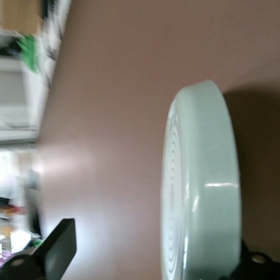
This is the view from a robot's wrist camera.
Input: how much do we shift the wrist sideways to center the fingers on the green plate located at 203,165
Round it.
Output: 3 cm right.
